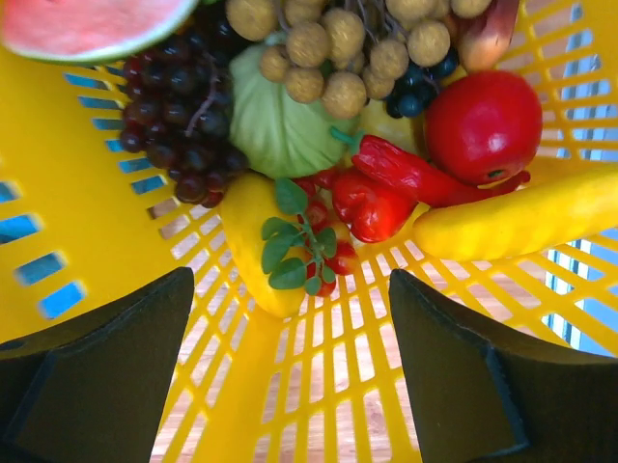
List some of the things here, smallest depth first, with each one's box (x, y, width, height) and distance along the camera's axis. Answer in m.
watermelon slice: [0, 0, 199, 64]; 0.172 m
yellow plastic basket: [0, 0, 618, 462]; 0.183 m
brown longan bunch: [286, 22, 45, 46]; 0.192 m
yellow banana: [411, 163, 207, 98]; 0.193 m
brown longan bunch: [407, 19, 43, 49]; 0.193 m
brown longan bunch: [322, 8, 43, 54]; 0.198 m
brown longan bunch: [370, 39, 39, 41]; 0.202 m
brown longan bunch: [285, 68, 39, 35]; 0.206 m
brown longan bunch: [260, 44, 31, 39]; 0.211 m
brown longan bunch: [322, 71, 45, 49]; 0.214 m
dark grape bunch: [120, 6, 128, 201]; 0.220 m
green cabbage: [230, 44, 128, 134]; 0.244 m
red tomato: [425, 70, 118, 115]; 0.244 m
red chili pepper: [331, 127, 199, 80]; 0.250 m
red bell pepper: [332, 168, 85, 75]; 0.278 m
dark grape bunch: [385, 48, 74, 71]; 0.282 m
red tomato: [325, 241, 34, 34]; 0.294 m
red tomato: [293, 177, 24, 21]; 0.303 m
red tomato: [311, 167, 27, 23]; 0.307 m

